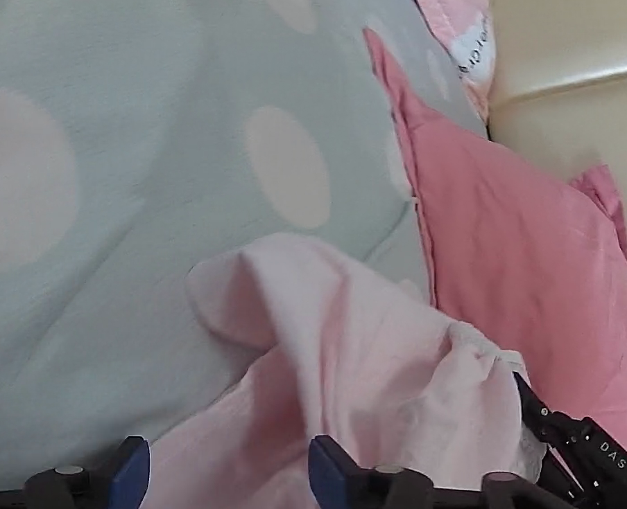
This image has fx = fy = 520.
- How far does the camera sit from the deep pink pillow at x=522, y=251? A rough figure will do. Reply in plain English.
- Approximately 465 mm.
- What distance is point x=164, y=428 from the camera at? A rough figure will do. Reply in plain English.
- Approximately 158 mm.
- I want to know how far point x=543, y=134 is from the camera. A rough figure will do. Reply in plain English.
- Depth: 796 mm.
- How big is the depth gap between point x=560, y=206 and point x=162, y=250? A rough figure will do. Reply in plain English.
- Point x=560, y=206 sits 361 mm further back.
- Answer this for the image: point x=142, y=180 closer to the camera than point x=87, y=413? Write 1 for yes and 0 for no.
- 0
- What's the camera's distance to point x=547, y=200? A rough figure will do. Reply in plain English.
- It's about 526 mm away.
